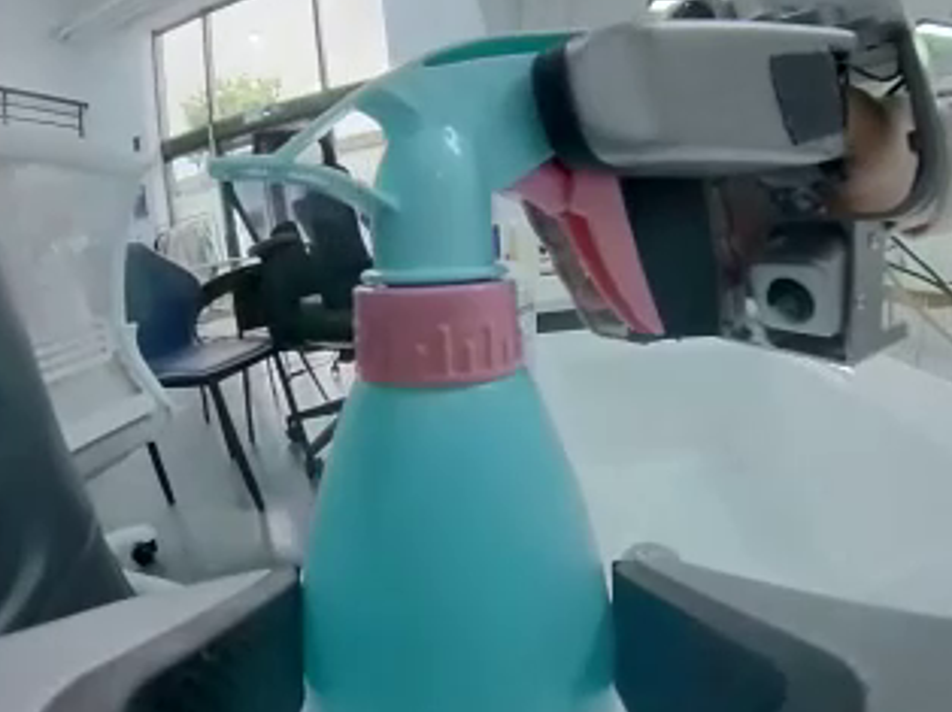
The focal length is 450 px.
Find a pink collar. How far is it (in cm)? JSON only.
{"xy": [438, 337], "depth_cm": 9.1}
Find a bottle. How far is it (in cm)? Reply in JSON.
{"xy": [444, 525], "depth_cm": 8.6}
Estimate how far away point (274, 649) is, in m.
0.09
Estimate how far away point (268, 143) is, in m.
1.54
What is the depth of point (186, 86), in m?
4.67
